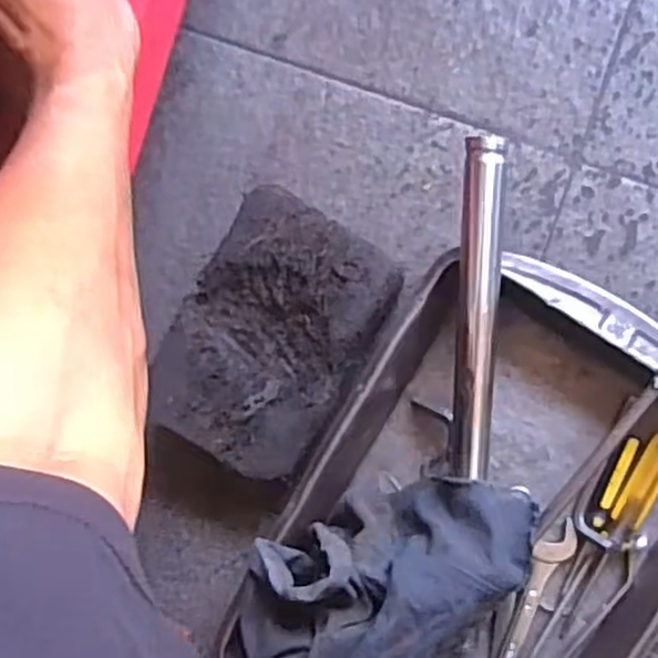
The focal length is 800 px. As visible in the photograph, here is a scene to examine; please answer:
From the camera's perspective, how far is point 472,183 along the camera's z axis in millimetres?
483

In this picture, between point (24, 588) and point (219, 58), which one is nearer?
point (24, 588)

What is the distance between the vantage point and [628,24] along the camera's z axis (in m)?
0.531

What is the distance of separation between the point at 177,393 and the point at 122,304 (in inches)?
6.68

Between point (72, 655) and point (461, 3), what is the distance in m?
0.475

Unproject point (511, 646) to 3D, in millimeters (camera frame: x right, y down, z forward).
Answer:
(126, 222, 521)

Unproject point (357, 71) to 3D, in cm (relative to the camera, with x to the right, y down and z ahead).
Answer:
(2.4, -16.8, 58.1)

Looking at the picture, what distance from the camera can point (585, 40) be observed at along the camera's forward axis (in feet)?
1.766

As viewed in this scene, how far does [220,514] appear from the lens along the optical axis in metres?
0.598

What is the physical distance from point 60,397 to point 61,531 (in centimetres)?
7.4

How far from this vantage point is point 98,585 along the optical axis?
0.847ft

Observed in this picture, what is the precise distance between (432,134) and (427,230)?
63 millimetres

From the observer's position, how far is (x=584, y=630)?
50.9 cm

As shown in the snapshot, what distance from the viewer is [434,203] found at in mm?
561

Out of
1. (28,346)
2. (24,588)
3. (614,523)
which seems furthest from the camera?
(614,523)

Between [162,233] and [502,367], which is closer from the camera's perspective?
[502,367]

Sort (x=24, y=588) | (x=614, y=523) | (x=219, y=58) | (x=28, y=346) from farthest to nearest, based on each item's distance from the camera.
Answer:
(x=219, y=58), (x=614, y=523), (x=28, y=346), (x=24, y=588)

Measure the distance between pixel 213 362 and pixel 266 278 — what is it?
0.065 metres

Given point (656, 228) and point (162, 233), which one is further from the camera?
point (162, 233)

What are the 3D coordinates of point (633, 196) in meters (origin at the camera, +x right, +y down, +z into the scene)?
(0.202, -0.087, 0.524)

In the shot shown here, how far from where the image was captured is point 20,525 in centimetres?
25.9

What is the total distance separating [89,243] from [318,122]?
0.816ft

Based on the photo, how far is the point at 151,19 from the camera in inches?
20.60
